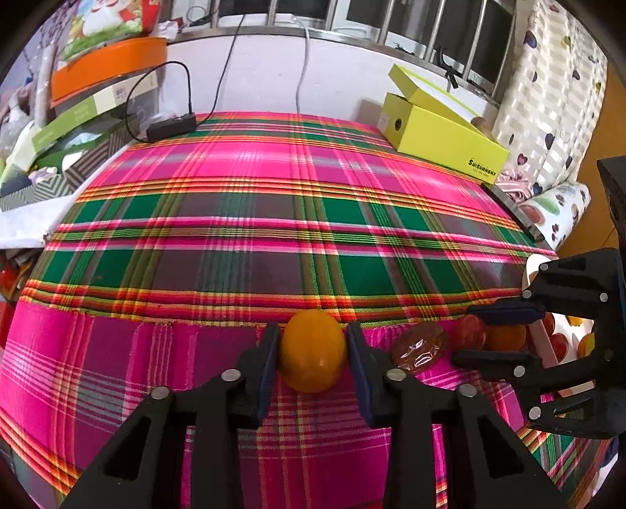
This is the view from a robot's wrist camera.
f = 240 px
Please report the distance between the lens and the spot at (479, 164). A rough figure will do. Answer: 382 mm
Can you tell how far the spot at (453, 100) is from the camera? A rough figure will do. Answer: 390 mm
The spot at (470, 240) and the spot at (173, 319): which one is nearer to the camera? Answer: the spot at (173, 319)
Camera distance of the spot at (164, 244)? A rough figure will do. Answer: 158 mm
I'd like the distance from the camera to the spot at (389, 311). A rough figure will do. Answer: 151 mm
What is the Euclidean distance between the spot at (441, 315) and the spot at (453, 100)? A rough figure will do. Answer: 537 mm
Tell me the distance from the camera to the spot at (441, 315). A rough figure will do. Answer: 155 mm
